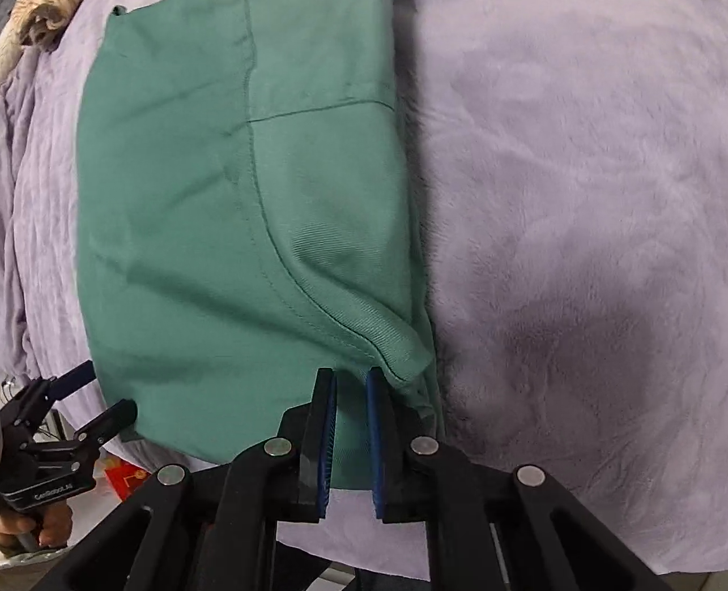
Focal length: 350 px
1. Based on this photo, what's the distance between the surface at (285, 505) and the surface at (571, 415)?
10.1 centimeters.
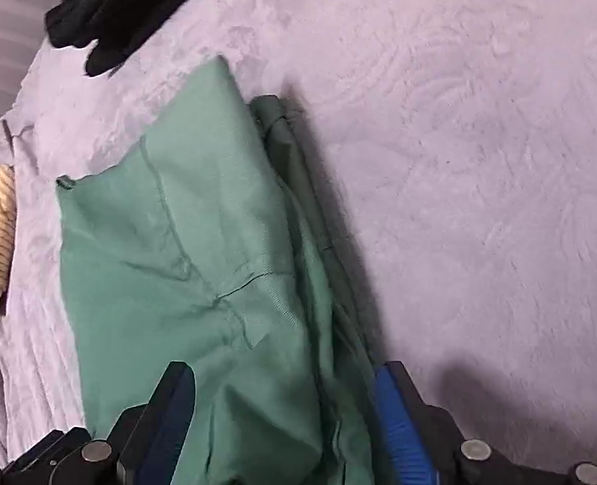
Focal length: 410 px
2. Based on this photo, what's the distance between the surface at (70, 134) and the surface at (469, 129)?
57.9 centimeters.
